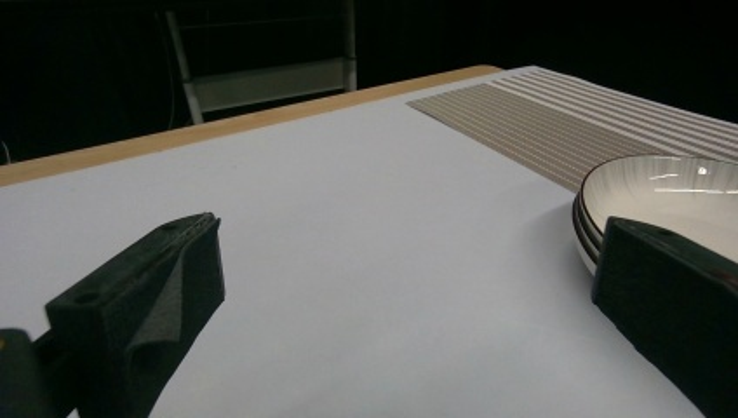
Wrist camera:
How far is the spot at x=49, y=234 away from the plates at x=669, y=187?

47.7 cm

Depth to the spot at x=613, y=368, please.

19.8 cm

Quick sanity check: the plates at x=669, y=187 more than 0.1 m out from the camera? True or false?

True

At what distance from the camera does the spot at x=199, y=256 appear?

8.0 cm

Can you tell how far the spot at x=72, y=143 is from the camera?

142.9 cm

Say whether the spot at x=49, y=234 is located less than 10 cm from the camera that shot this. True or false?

False

